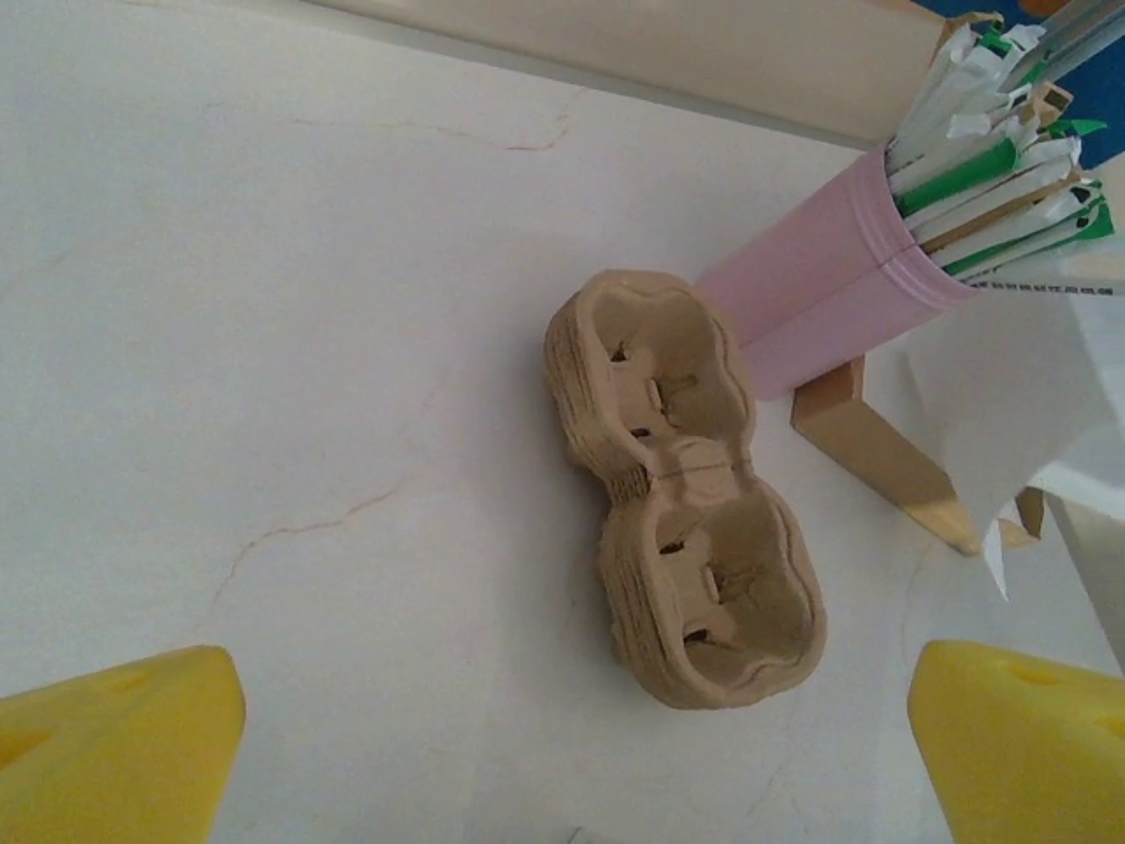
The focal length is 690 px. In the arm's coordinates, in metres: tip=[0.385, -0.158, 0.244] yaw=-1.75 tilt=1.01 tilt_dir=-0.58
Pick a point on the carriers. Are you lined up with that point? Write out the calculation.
Carriers: pixel (686, 493)
Where the gripper would land if lowered vertically: (271, 729)
Error right in the picture ≈ 0.155 m
Error up in the picture ≈ 0.102 m
Picture right, in the arm's axes = (cos(yaw), sin(yaw)) = (cos(-1.75), sin(-1.75)) = (-0.178, -0.984)
Picture up, in the arm's axes = (-sin(yaw), cos(yaw)) = (0.984, -0.178)
Move = error right × picture right + error up × picture up = 0.155 × (-0.178, -0.984) + 0.102 × (0.984, -0.178) = (0.073, -0.171) m
Target = tip + move = (0.385, -0.158) + (0.073, -0.171) = (0.458, -0.329) m
Length of the move = √(0.073² + (-0.171)²) = 0.186 m
Lined up (within 0.02 m)? 0.186 ≥ 0.02, so no
